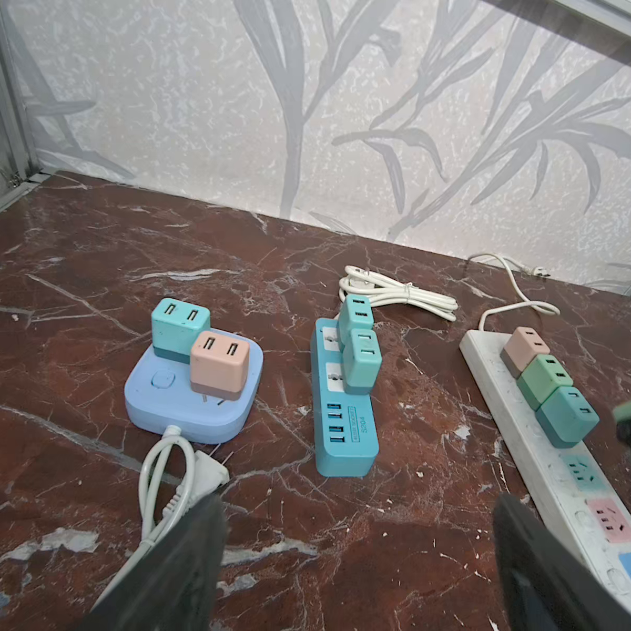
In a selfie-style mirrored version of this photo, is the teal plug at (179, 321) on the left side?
no
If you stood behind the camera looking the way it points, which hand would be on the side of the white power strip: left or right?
right
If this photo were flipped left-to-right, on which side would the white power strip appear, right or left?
left
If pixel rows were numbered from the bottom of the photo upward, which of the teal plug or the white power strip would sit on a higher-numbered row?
the teal plug
